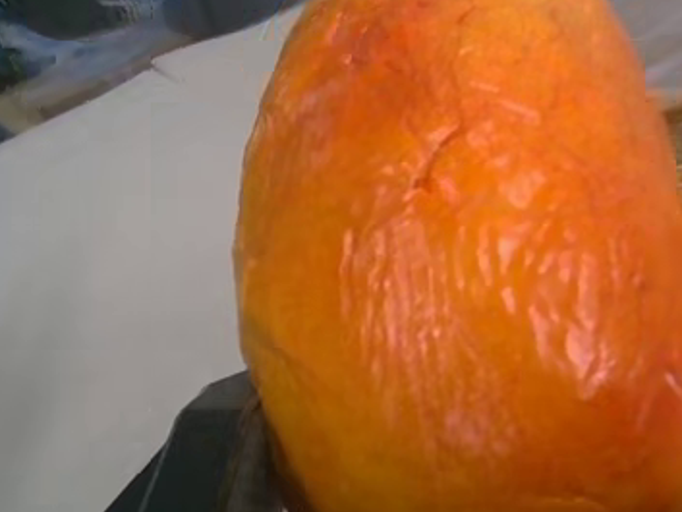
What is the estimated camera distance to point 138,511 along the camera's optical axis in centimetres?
6.5

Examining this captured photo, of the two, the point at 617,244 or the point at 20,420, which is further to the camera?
the point at 20,420

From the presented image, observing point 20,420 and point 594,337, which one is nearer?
point 594,337

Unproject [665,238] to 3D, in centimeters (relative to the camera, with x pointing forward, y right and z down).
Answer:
(6.6, 2.9, -0.2)

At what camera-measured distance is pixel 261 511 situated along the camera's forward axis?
7.6 cm

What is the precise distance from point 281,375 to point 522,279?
0.02 m

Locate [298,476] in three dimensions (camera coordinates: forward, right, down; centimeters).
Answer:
(7.1, -0.4, 2.1)

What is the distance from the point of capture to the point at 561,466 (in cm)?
5.9

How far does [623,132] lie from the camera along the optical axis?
0.235 ft

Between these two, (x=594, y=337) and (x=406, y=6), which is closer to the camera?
(x=594, y=337)

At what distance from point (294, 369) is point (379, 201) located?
17 millimetres

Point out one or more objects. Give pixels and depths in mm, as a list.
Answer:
- mango [476,242]: 63 mm

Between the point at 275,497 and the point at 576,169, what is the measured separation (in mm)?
46

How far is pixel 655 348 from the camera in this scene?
0.199 ft

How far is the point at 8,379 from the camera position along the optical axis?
1.263 ft

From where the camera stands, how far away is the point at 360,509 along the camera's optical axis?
0.07m

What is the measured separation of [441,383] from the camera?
0.201ft
